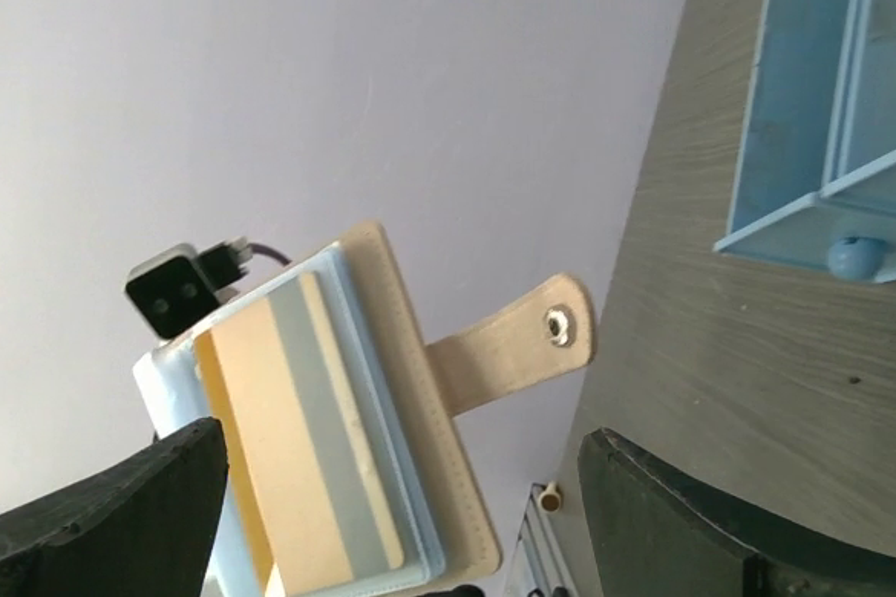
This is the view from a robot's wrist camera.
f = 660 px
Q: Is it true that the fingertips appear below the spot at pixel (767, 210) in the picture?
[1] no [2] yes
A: [2]
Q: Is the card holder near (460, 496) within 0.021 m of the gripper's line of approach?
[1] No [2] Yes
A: [1]
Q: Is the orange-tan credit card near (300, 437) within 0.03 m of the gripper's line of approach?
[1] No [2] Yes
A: [1]
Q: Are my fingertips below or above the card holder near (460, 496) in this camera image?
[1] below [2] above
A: [2]
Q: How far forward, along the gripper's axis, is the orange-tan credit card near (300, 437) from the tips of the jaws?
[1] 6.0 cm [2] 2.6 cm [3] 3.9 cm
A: [2]
